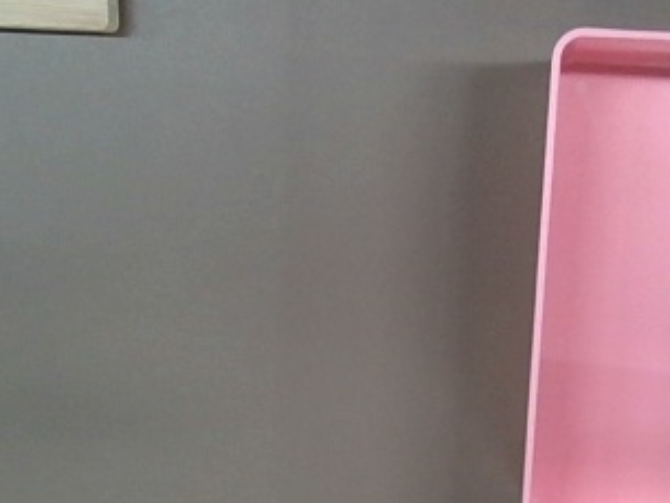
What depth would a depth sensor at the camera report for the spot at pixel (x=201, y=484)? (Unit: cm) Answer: 60.6
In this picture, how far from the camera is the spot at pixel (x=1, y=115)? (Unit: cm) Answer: 58.5
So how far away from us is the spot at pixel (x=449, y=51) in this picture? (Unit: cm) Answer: 52.9
